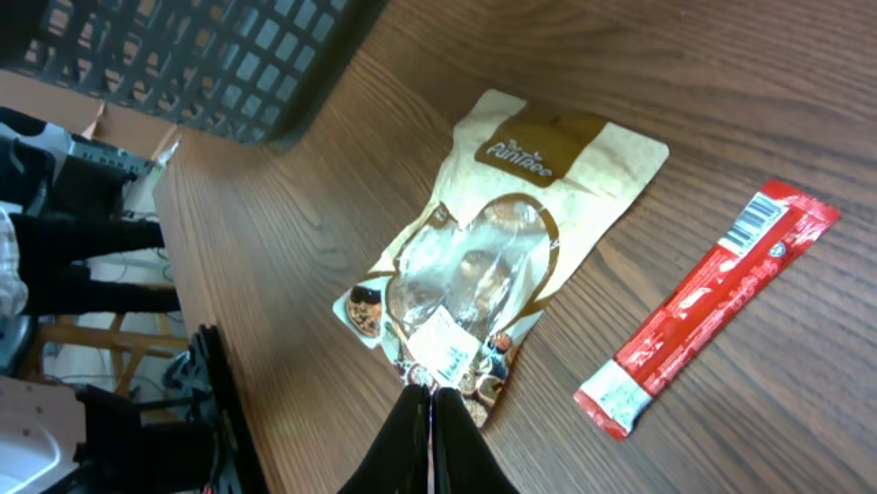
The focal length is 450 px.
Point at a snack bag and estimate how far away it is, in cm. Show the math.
Pixel: (546, 170)
Opposite edges: (400, 375), (580, 114)
Size in the image = √((580 - 400)² + (375 - 114)²) = 317 px
Actual size ≈ 21.8 cm
Depth = focal length · actual size / size in the image = 450 · 21.8 / 317 = 30.9 cm
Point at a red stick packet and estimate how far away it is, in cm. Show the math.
Pixel: (784, 220)
Opposite edges: (591, 418), (806, 195)
Size in the image = √((806 - 591)² + (418 - 195)²) = 310 px
Actual size ≈ 15.7 cm
Depth = focal length · actual size / size in the image = 450 · 15.7 / 310 = 22.8 cm
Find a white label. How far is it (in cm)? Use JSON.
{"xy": [443, 347], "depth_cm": 29.3}
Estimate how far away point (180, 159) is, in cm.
76.1
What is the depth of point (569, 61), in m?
0.32
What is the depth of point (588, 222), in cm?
27.2
